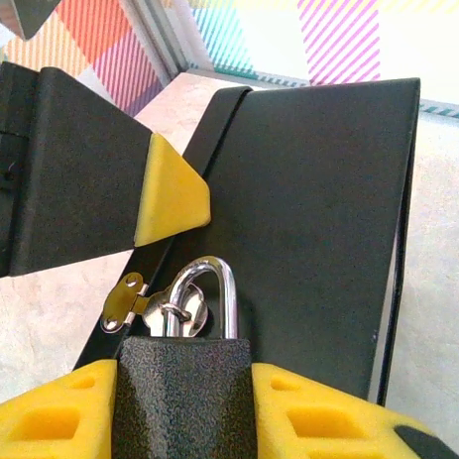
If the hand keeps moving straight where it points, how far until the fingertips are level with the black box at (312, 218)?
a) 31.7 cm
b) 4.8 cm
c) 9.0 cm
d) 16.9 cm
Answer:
b
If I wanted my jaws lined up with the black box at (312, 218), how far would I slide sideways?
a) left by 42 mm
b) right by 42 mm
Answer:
b
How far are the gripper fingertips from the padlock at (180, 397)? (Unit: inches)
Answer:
0.5 in
